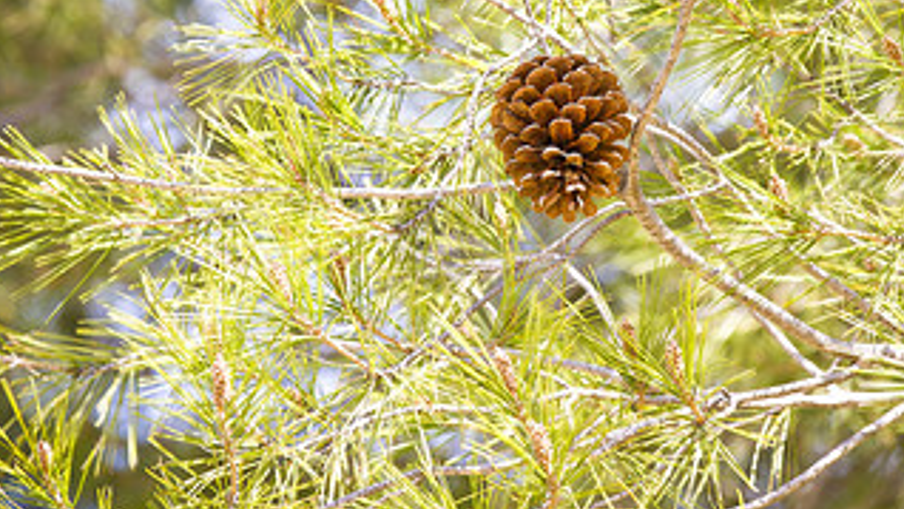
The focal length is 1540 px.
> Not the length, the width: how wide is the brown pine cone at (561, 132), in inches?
roughly 2.4 inches
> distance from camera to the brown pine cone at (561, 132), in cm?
It's 69.0 centimeters away.
